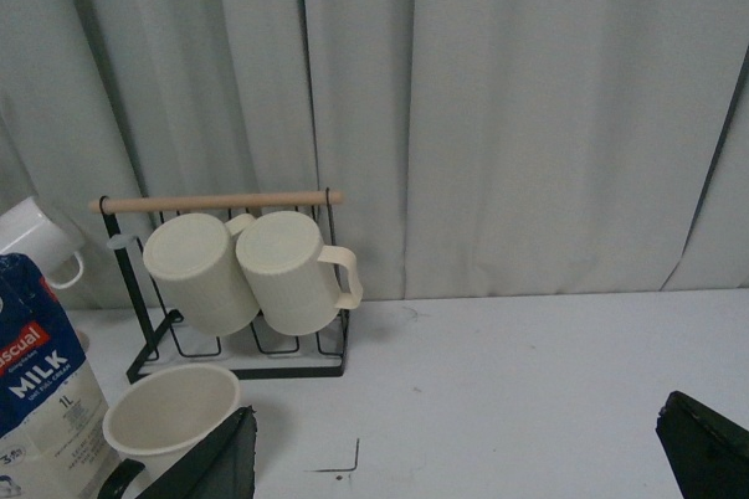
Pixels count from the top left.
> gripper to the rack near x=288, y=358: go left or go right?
left
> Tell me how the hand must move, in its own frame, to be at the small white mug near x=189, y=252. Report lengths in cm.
left 19, then down 10, then forward 30
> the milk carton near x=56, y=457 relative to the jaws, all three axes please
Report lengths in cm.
left 23, then down 18, then forward 15
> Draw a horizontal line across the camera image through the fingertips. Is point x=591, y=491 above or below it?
below
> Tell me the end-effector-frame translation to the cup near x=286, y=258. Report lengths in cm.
left 10, then down 11, then forward 30
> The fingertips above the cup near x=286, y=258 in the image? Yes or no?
no
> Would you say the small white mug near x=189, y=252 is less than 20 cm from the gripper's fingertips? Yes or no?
no
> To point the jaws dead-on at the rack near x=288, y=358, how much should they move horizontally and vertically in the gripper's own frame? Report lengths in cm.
left 13, then down 25
